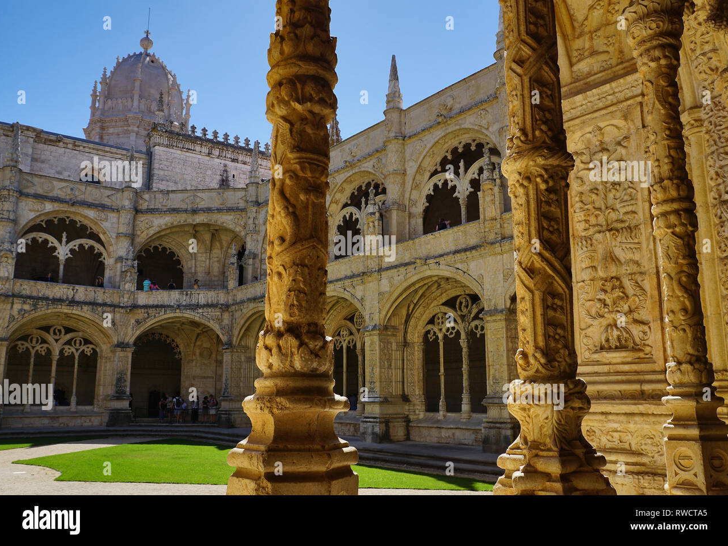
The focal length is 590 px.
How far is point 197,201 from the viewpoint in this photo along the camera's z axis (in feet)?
80.5

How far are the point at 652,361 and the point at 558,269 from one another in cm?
255

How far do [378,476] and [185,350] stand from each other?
17.9 m

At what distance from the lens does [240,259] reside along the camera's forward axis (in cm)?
2677

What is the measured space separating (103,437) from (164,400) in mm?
6417

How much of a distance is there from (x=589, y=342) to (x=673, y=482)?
156 cm

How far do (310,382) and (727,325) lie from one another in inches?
168

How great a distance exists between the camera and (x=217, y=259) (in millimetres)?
26010

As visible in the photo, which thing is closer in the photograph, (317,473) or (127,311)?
(317,473)

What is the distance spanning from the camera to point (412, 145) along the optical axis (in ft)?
59.3

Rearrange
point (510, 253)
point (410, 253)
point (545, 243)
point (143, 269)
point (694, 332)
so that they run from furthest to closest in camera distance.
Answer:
point (143, 269)
point (410, 253)
point (510, 253)
point (694, 332)
point (545, 243)

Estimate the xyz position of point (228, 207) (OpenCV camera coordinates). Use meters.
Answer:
(-5.58, -2.70, 24.43)

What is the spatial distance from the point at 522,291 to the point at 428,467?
9.90 meters

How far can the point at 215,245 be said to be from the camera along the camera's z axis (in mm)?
26025

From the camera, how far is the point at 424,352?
19.0 metres

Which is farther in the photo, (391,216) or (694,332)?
(391,216)

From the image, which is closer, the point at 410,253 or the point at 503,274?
the point at 503,274

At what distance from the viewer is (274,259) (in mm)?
2811

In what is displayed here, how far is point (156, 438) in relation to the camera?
59.6 feet

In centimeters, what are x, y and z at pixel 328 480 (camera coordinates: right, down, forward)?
(-15, 89, 255)

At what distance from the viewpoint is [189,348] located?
85.9 ft

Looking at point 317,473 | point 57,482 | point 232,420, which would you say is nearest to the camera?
point 317,473

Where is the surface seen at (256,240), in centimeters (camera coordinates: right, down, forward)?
(-429, -131, 2355)
